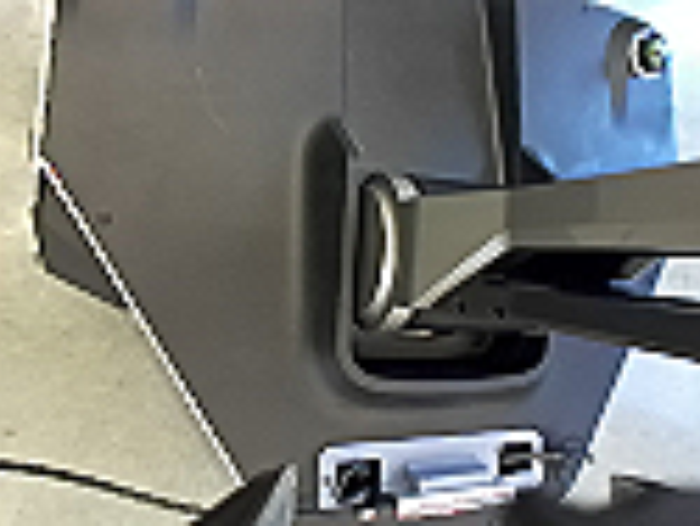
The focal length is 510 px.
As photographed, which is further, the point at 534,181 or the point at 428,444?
the point at 534,181

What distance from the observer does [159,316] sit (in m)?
0.372

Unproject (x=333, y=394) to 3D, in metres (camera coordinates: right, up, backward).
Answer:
(-0.013, -0.106, -0.409)

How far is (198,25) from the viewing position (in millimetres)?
409

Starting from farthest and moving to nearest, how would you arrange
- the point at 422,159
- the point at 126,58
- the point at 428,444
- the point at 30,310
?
the point at 30,310
the point at 422,159
the point at 428,444
the point at 126,58

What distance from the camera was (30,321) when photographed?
64.9 centimetres

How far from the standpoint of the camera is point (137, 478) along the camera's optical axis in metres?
0.682

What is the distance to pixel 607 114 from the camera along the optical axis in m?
0.555

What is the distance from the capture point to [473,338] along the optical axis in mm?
503

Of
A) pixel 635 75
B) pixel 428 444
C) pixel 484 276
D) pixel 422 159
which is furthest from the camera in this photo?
pixel 635 75

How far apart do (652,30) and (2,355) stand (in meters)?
0.859

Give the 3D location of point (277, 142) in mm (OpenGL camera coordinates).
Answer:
(-59, 99, -417)

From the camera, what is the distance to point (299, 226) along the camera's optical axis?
1.353ft

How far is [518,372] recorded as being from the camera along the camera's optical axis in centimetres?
45.1

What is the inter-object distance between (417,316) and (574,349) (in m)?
0.244

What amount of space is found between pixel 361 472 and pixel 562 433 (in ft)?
0.705

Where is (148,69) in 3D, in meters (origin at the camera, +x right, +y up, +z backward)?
(-0.154, 0.149, -0.394)

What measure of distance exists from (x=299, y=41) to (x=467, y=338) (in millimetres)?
316

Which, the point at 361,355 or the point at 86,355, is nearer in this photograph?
the point at 361,355

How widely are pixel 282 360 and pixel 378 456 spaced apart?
11.4 cm

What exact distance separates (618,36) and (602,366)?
14.64 inches

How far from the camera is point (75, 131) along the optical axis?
0.373 meters

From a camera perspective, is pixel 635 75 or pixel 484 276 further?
pixel 635 75
